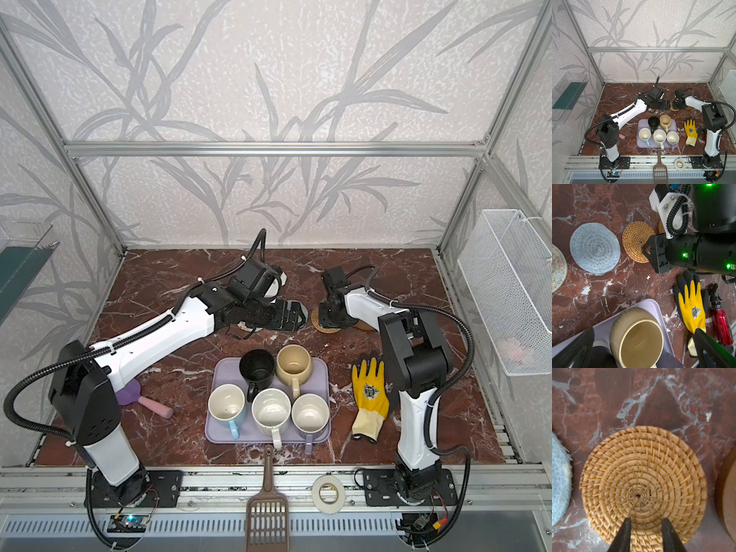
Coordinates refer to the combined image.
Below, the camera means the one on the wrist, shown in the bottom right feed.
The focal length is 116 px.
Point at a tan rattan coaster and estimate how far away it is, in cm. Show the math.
Location: (643, 478)
Edge pixels: (588, 519), (700, 462)
Size in the image = √((700 - 588)² + (519 - 462)²) = 126 px
Physical size ≈ 10.5 cm
Distance = focal length × physical size / size in the image = 116 × 10.5 / 126 = 9.7 cm
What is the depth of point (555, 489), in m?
0.103
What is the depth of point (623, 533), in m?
0.074
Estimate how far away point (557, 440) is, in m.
0.101
